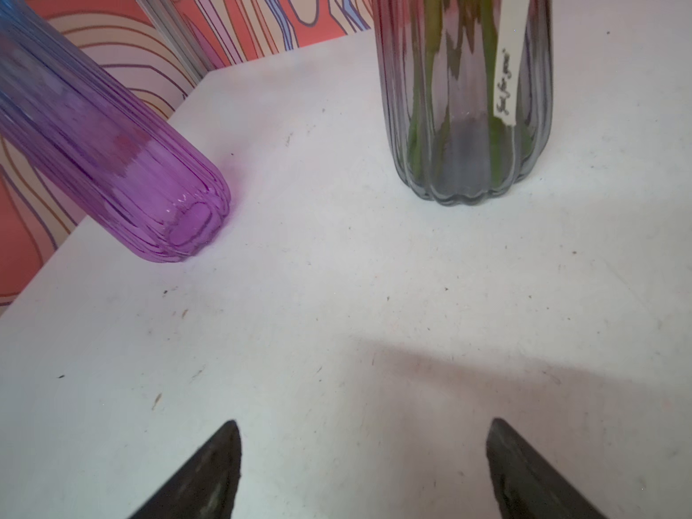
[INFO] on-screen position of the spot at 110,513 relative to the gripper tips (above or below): below
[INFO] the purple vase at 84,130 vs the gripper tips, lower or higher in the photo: higher
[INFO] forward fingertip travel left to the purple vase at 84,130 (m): 0.16
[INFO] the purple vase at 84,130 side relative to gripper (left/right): left
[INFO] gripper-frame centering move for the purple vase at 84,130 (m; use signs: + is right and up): [-0.18, 0.07]
